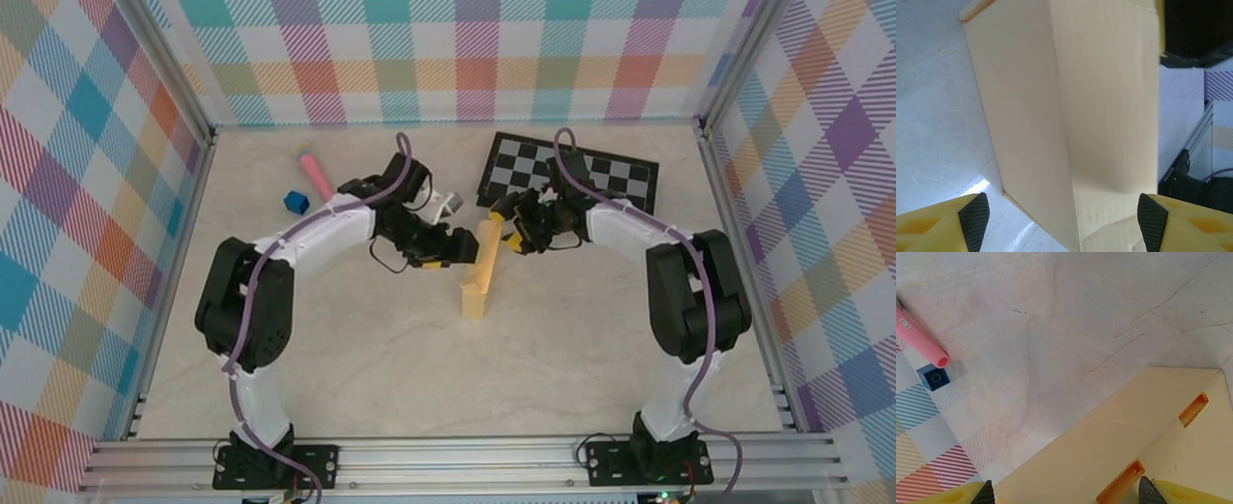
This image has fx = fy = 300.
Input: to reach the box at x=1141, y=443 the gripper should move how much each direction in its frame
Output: Travel 2.7 cm to the right, 0.5 cm up and 2.0 cm forward.
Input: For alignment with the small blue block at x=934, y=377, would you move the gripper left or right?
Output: I'd say left.
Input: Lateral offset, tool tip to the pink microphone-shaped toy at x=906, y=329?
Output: 22.3 cm to the left or so.
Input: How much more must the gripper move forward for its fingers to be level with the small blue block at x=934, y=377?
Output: 34.8 cm forward.
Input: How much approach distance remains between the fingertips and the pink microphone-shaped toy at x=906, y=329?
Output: Around 34.3 cm forward.
